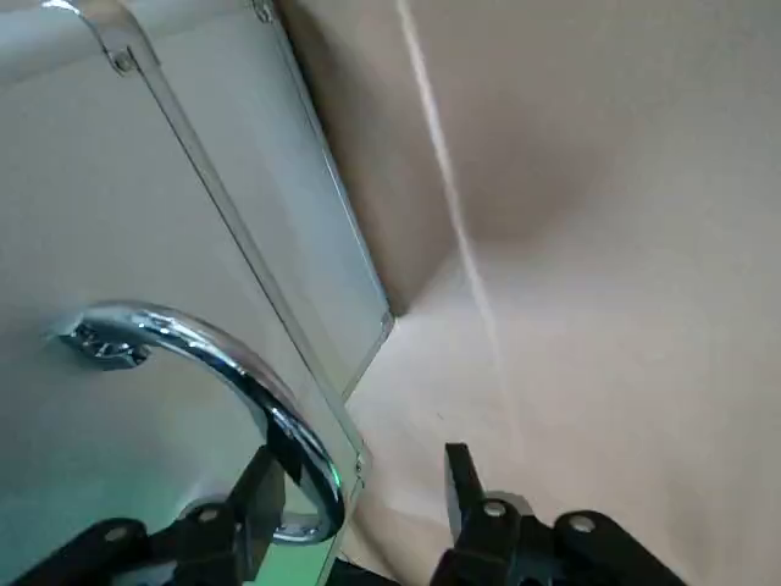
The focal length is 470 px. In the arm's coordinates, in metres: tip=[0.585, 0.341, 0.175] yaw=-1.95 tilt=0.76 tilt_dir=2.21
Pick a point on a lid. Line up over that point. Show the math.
Lid: at (147, 244)
Where the gripper would land: (366, 460)
Gap right in the picture ≈ -0.117 m
Gap up in the picture ≈ 0.031 m
Picture right, in the arm's axes = (cos(yaw), sin(yaw)) = (cos(-1.95), sin(-1.95)) = (-0.370, -0.929)
Picture up, in the arm's axes = (-sin(yaw), cos(yaw)) = (0.929, -0.370)
Move = gap right × picture right + gap up × picture up = -0.117 × (-0.370, -0.929) + 0.031 × (0.929, -0.370) = (0.072, 0.097) m
Goal = tip + move = (0.585, 0.341) + (0.072, 0.097) = (0.657, 0.438) m
Length of the move = √(0.072² + 0.097²) = 0.121 m
Lined up before moving (within 0.02 m)? 0.121 ≥ 0.02, so no
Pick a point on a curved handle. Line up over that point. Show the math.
Curved handle: at (208, 354)
Where the gripper would land: (366, 460)
Gap right in the picture ≈ -0.038 m
Gap up in the picture ≈ 0.049 m
Picture right, in the arm's axes = (cos(yaw), sin(yaw)) = (cos(-1.95), sin(-1.95)) = (-0.370, -0.929)
Picture up, in the arm's axes = (-sin(yaw), cos(yaw)) = (0.929, -0.370)
Move = gap right × picture right + gap up × picture up = -0.038 × (-0.370, -0.929) + 0.049 × (0.929, -0.370) = (0.060, 0.017) m
Goal = tip + move = (0.585, 0.341) + (0.060, 0.017) = (0.645, 0.358) m
Length of the move = √(0.060² + 0.017²) = 0.062 m
Lined up before moving (within 0.02 m)? 0.062 ≥ 0.02, so no
